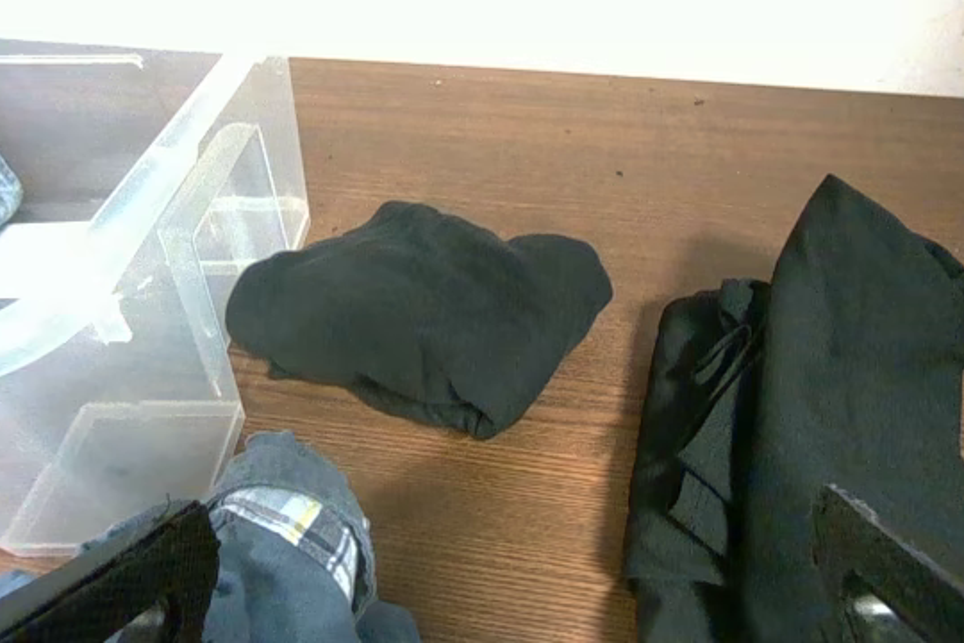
Tool tip moves 1.5 in along its heading. Still short of the container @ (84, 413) afterwards? Answer: Yes.
What's the spacing between the jaw tips and the black garment @ (425, 313)? Answer: 7.1 in.
does the gripper's pointing line pass within 2 in of the container Answer: No.
